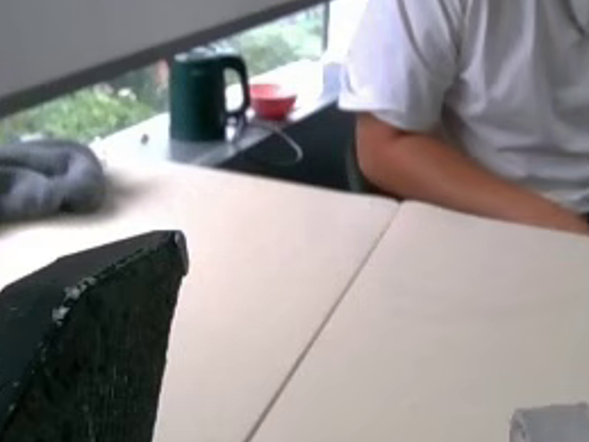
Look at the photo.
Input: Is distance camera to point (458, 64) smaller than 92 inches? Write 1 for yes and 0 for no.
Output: 1
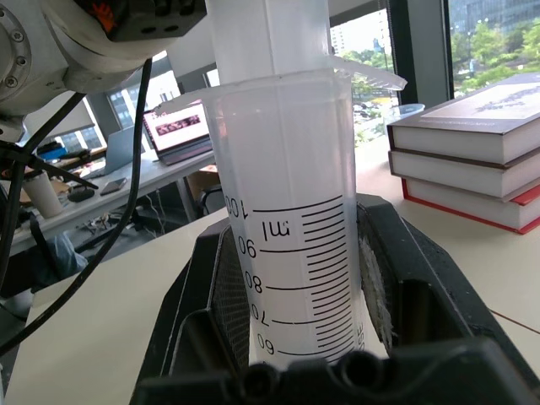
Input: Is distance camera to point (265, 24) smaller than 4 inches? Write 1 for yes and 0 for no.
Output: 1
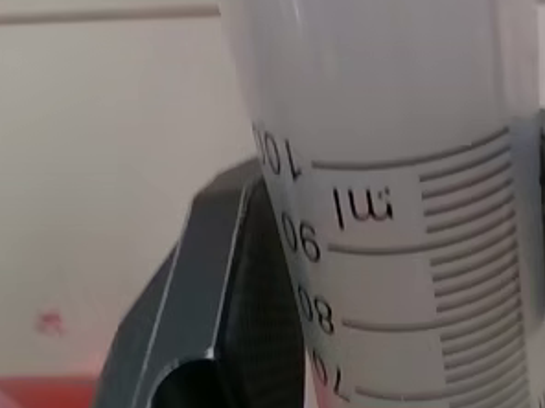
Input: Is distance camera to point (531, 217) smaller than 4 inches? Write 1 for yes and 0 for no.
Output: 1
